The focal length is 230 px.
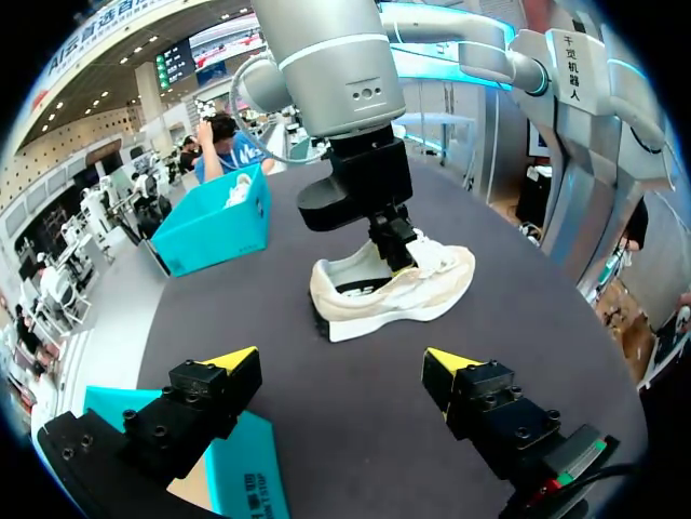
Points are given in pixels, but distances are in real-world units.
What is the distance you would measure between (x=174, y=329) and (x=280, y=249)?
1.063 feet

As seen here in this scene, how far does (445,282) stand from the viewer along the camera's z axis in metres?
0.32

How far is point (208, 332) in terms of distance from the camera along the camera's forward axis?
0.38m

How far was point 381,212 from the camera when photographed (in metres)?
0.22

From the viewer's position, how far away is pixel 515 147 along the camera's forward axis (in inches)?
57.51

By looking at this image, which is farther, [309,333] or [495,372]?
[309,333]

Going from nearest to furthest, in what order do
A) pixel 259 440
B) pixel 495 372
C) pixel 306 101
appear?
pixel 495 372 → pixel 306 101 → pixel 259 440

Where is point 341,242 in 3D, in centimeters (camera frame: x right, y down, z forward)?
(-0.3, -5.1, 52.5)

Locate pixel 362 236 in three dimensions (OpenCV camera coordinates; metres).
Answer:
(0.045, -0.067, 0.533)

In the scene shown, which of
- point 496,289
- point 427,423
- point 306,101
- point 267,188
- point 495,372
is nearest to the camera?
point 495,372

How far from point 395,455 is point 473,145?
2975 millimetres

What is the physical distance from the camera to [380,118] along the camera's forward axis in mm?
148

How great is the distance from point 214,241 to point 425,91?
448.2cm

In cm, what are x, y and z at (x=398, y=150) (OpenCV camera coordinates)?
(5.1, -10.3, 18.5)

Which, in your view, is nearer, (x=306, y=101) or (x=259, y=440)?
(x=306, y=101)

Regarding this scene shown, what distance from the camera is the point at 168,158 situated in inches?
194.46

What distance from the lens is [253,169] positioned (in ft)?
2.41

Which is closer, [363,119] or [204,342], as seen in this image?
[363,119]

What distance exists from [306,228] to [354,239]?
0.477 ft

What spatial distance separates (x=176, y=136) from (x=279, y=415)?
25.603ft

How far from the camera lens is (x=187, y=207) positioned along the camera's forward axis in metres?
0.66

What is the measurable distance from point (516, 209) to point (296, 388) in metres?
2.39

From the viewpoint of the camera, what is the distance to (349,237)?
53.8 cm
